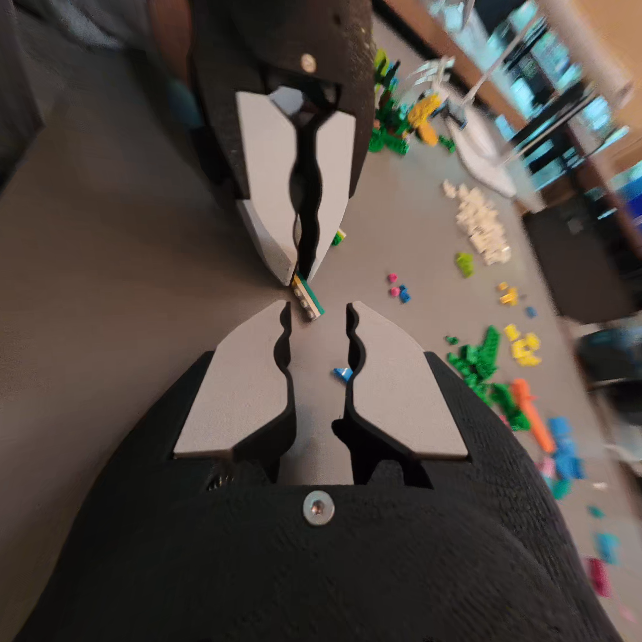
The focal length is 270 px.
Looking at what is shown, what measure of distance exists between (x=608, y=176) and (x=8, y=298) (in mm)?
2243

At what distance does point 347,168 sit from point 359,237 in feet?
0.269

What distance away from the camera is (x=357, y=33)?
0.407 feet

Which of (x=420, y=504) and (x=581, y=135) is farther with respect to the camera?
(x=581, y=135)

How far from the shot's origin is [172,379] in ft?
0.400

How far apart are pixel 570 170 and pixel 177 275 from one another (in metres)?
2.255

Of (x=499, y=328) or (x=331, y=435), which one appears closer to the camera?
(x=331, y=435)

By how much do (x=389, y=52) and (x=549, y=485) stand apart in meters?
0.623

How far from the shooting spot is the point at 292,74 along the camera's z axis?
11.8 centimetres

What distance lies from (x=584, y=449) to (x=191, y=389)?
0.425 metres

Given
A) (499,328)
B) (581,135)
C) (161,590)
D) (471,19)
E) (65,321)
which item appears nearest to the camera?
(161,590)

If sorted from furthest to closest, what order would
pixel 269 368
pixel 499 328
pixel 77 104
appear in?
pixel 499 328 → pixel 77 104 → pixel 269 368

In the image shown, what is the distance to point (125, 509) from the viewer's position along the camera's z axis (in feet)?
0.174

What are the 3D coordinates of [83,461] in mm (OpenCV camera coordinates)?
(-86, 51, 98)

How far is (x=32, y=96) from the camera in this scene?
139 mm

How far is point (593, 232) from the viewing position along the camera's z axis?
0.498 metres

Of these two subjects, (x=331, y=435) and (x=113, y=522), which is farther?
(x=331, y=435)

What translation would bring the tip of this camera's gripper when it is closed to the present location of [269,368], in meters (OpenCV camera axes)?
(-0.016, 0.023, -0.058)

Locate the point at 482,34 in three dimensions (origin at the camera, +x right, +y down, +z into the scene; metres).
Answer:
(0.463, -0.820, 0.772)

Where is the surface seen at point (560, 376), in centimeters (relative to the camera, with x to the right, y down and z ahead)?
(30.3, 7.1, 34.1)

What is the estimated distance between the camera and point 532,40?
1.395 m

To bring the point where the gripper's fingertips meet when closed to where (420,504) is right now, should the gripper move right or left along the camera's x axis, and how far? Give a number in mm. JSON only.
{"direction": "right", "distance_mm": 19}

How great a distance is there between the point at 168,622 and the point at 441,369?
0.082 meters

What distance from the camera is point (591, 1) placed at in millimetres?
354

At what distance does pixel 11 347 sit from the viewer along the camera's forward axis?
0.325ft

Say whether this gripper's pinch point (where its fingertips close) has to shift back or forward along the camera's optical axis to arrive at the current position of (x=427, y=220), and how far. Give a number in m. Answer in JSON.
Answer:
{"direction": "forward", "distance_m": 0.159}

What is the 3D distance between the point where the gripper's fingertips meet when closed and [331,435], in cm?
7.4
